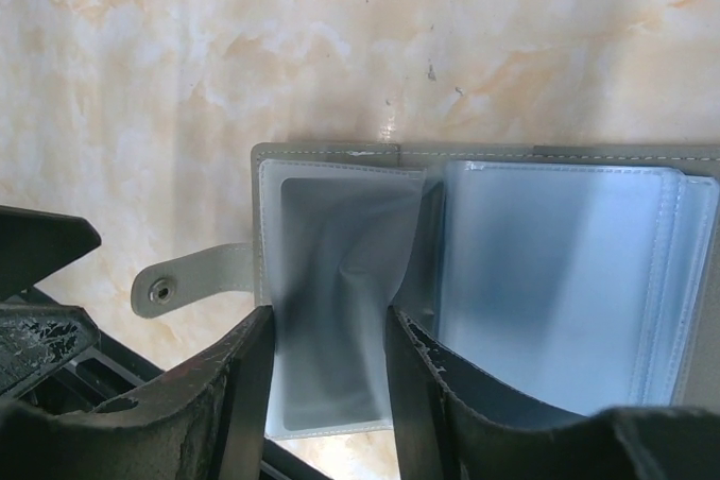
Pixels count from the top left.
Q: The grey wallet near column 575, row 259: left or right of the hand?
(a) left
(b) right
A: b
